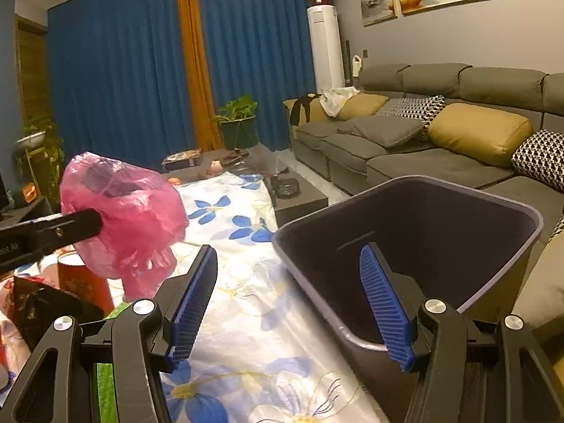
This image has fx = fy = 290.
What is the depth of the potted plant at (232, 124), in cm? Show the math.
Physical size ~ 19.0 cm
Edges: (219, 128), (255, 119)
Size in the image = sqrt((255 - 219)**2 + (128 - 119)**2) = 37 px
Depth = focal length * physical size / size in the image = 290 * 19.0 / 37 = 148.9 cm
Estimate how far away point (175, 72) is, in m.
2.916
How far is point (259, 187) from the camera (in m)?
0.607
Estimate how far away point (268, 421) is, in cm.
15.2
